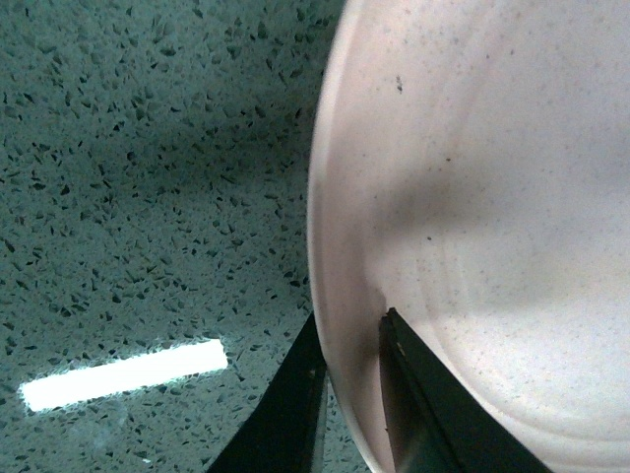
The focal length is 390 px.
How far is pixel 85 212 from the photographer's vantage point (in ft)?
0.335

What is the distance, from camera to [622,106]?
10.1cm

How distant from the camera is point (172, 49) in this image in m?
0.094

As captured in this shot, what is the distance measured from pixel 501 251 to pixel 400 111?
49mm

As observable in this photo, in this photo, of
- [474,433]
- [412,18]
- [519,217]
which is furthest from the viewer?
[519,217]

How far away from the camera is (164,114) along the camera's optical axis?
0.097m

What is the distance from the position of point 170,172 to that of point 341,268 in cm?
5.0

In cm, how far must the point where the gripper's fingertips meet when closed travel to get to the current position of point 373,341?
0.8

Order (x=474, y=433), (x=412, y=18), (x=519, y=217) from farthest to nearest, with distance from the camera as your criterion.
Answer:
(x=519, y=217), (x=412, y=18), (x=474, y=433)

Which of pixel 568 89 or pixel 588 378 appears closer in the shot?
pixel 568 89

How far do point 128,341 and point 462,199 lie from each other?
0.101 metres

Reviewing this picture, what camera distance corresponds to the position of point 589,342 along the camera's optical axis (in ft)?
0.389

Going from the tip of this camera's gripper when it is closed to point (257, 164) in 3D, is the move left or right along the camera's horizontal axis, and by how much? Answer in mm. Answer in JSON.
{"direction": "left", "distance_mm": 24}

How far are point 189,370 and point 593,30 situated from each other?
0.140 metres

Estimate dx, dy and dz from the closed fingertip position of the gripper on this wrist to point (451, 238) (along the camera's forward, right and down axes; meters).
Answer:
(0.006, 0.028, -0.022)

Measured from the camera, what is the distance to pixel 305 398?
6.8cm

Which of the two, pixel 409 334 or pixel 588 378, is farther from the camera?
pixel 588 378

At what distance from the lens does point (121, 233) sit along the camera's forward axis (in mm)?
104

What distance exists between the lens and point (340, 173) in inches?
3.48

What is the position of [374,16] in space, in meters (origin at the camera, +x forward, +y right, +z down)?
(0.079, 0.012, -0.046)

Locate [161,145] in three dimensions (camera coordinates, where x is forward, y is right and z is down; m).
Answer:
(0.099, -0.039, -0.024)

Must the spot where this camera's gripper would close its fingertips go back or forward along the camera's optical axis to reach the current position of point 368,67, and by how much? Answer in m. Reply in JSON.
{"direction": "back", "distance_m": 0.017}

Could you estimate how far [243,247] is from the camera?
10.7 cm

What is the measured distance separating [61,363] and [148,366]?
2.4 cm

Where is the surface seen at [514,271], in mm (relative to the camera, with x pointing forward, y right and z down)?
(111, 57, 8)

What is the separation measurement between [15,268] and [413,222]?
4.23 inches

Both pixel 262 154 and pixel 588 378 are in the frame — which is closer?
pixel 262 154
